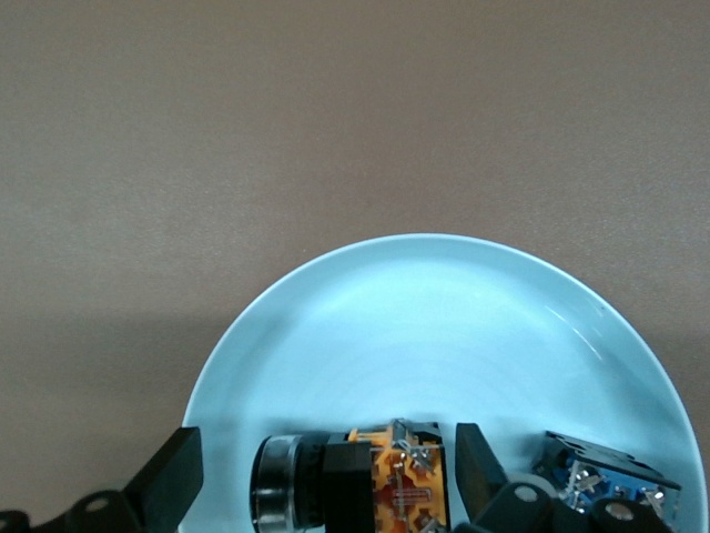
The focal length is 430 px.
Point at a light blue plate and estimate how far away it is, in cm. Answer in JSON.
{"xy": [449, 330], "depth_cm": 16.7}
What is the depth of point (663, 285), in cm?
16.2
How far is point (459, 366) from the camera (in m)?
0.17
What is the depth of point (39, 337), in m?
0.19
